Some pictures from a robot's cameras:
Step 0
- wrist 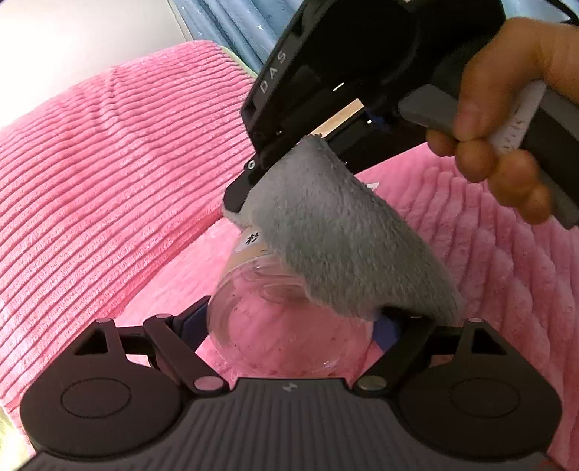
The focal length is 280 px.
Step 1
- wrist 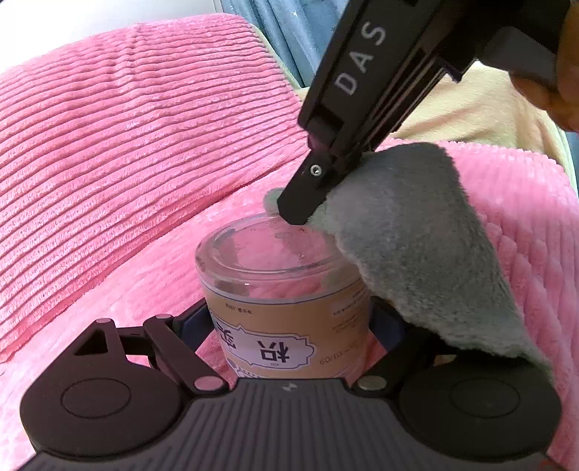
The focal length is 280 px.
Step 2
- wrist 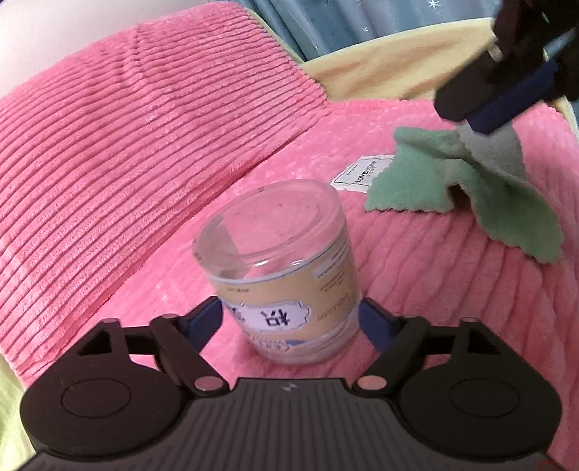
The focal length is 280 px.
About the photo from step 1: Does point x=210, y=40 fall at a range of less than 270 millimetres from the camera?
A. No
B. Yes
A
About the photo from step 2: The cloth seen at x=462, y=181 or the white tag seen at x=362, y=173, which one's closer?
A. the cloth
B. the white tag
A
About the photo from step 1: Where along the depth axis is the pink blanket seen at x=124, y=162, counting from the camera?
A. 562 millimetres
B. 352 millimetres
B
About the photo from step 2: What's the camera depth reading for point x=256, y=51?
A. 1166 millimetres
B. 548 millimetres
B
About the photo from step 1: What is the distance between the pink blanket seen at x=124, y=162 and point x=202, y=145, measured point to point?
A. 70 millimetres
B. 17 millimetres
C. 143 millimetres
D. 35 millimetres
C
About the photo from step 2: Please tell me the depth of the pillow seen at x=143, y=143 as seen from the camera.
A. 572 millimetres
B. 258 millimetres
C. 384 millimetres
C
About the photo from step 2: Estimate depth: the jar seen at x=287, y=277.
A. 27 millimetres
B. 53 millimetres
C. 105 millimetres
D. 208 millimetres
C
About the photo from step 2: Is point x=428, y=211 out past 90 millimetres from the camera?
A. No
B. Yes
B
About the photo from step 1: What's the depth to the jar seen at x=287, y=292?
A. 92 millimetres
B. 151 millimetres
A
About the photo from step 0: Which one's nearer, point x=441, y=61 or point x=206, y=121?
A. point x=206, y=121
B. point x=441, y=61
B
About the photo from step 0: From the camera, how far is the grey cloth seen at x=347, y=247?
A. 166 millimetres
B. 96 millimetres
B
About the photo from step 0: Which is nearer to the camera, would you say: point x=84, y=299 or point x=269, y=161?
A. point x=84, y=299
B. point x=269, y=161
B
